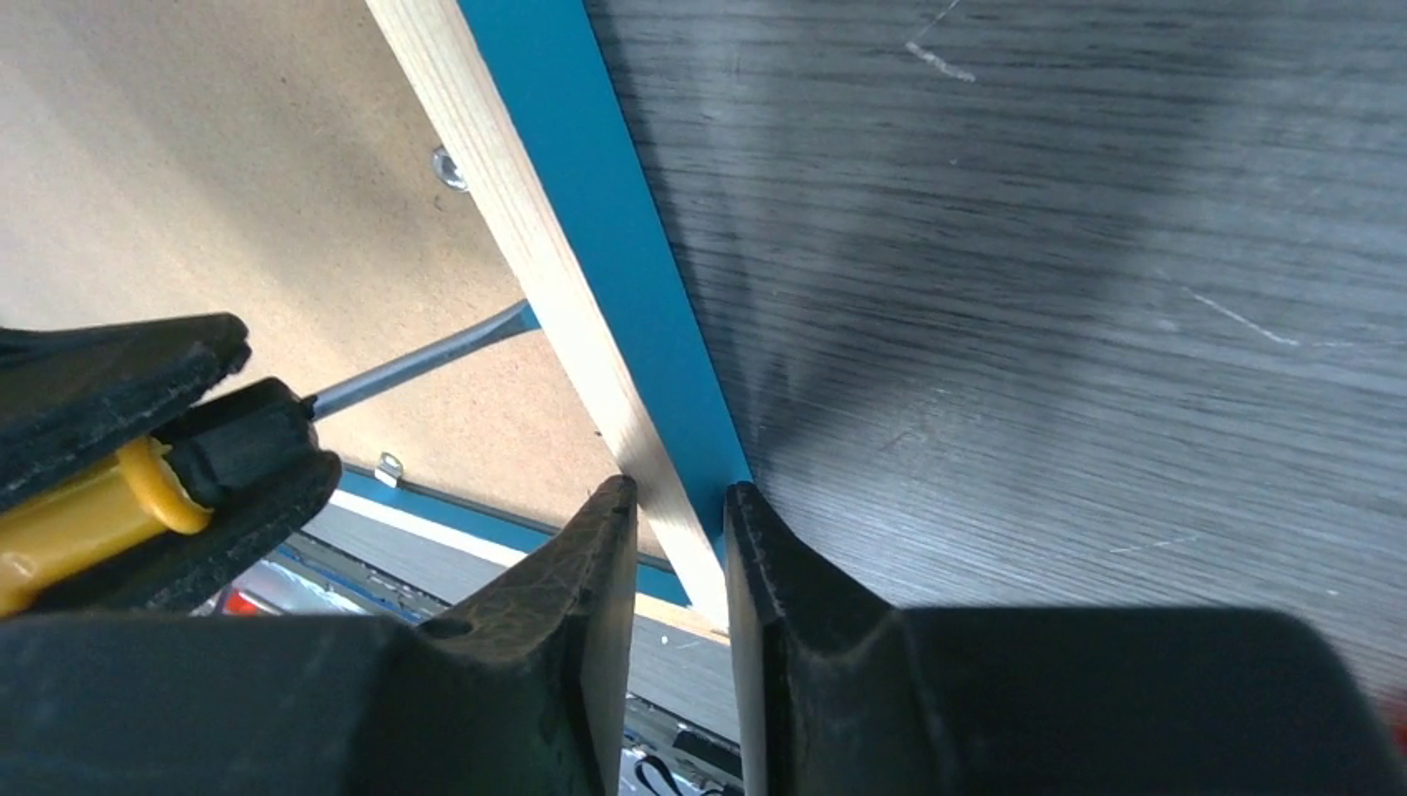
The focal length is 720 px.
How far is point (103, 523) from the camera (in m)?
0.091
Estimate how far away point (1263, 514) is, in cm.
10.2
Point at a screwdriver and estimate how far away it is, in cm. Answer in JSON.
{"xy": [158, 488], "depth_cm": 9.2}
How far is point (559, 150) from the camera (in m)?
0.093
